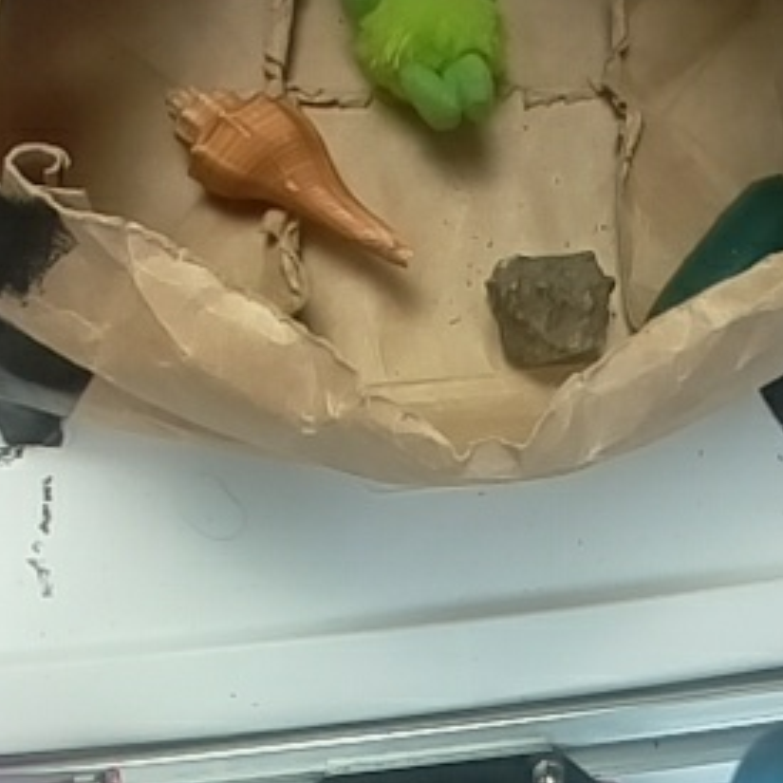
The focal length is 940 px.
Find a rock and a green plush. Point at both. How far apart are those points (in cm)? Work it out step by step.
Rock: at (548, 306), depth: about 27.3 cm
Green plush: at (428, 12), depth: about 26.4 cm
Offset across the image: about 9.0 cm
Depth offset = 27.3 - 26.4 = 0.9 cm
Distance = sqrt(offset across the image^2 + depth offset^2) = sqrt(9.0^2 + 0.9^2) = 9.0 cm
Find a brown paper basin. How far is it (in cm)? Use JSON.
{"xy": [328, 397], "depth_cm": 16.2}
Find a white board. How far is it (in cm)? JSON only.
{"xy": [417, 570], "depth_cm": 28.5}
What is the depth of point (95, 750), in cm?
29.1
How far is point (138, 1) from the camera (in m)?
0.291
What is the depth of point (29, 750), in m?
0.289
